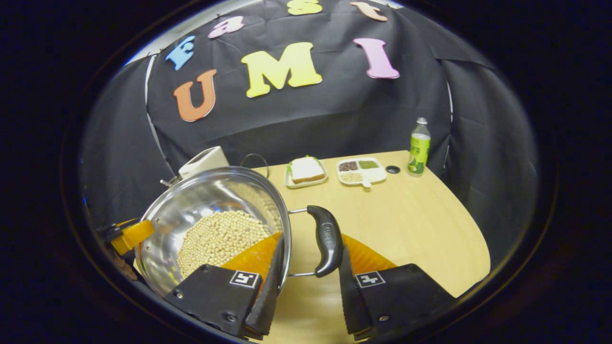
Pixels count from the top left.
(1) Which is at less depth: the white toaster @ [203, 160] or the surface at [311, 248]?
Solution: the surface at [311, 248]
(2) What's the as-the-crow-flies distance from the white toaster @ [203, 160] to the surface at [393, 206]?
Solution: about 61.6 centimetres
(3) Estimate depth: the surface at [307, 98].
Solution: about 60.2 centimetres
(4) What's the difference between how far the surface at [386, 103] is and how far the surface at [258, 230] is from the camera?
Solution: about 36.1 centimetres
